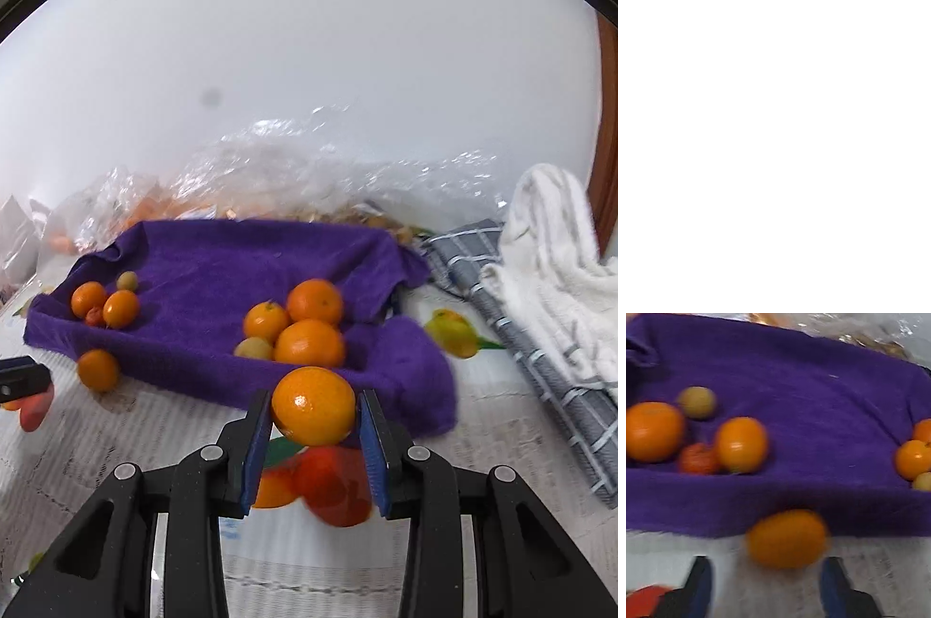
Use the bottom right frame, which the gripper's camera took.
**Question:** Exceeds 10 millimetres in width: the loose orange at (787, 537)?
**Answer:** yes

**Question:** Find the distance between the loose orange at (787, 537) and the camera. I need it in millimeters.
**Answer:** Maybe 153 millimetres.

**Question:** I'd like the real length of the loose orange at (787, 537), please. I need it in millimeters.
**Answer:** Roughly 43 millimetres.

